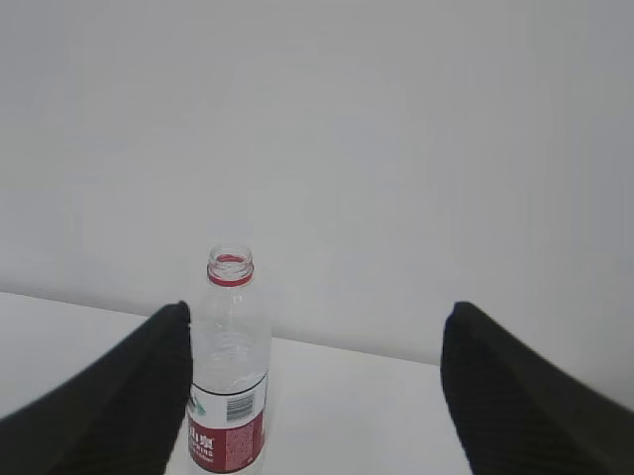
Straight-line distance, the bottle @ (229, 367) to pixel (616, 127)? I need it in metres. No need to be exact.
About 0.39 m.

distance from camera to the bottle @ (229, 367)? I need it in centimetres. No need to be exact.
Close to 35 cm.

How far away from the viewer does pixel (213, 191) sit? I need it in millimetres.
It's 525 mm away.

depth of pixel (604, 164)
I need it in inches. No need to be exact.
18 in.

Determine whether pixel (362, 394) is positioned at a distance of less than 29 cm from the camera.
no

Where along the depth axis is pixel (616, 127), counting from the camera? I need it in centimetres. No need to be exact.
It's roughly 43 cm from the lens.

